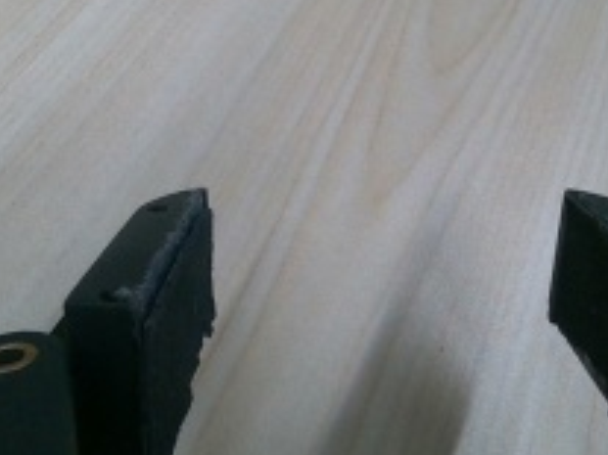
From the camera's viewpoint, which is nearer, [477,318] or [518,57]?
[477,318]

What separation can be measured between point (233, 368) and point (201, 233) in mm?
36

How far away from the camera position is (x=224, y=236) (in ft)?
0.416

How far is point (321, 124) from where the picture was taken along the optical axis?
0.141m

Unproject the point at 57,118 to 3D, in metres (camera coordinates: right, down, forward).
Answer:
(-0.051, -0.023, 0.132)

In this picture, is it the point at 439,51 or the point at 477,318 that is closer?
the point at 477,318

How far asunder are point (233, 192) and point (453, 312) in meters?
0.051

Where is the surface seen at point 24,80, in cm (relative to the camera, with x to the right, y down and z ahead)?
(-5.9, -3.1, 13.4)

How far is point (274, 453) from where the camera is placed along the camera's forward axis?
0.369 feet

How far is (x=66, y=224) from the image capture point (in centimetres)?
12.3

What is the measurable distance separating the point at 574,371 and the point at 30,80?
0.417 feet

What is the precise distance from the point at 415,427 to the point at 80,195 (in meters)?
0.078

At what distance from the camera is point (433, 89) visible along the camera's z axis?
15.0 cm

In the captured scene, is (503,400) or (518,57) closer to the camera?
(503,400)

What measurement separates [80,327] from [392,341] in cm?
7.0

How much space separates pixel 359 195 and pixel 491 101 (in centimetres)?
4.4

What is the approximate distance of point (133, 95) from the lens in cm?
13.7

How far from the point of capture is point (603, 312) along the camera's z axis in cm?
8.5

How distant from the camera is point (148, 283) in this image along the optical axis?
7.1 cm

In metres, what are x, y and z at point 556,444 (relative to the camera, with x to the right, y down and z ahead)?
(0.048, 0.041, 0.120)

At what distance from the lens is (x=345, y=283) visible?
127 mm
